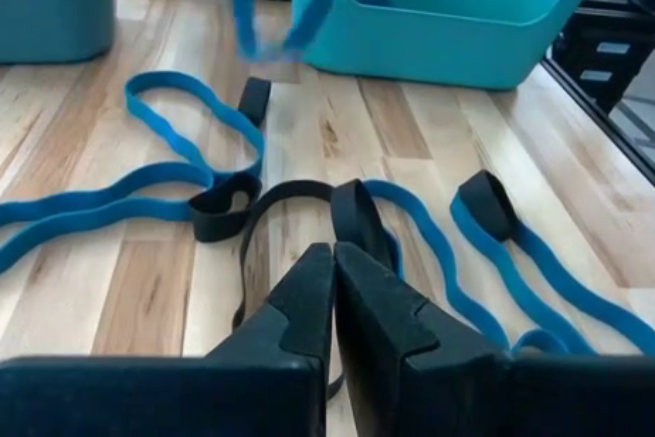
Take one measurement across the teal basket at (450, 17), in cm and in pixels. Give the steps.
Real span: about 24.8 cm
Opposite edges: (292, 7), (576, 7)
Span in the image = 576 - 292 = 284 px
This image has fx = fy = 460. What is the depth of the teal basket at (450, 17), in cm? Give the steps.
Distance = focal length * real span / span in the image = 460 * 24.8 / 284 = 40.2 cm
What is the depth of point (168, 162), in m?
0.310
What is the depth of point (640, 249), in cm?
31.5
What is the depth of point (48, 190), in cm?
29.5
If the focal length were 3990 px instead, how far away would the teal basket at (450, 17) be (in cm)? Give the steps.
Distance = focal length * real span / span in the image = 3990 * 24.8 / 284 = 348.4 cm
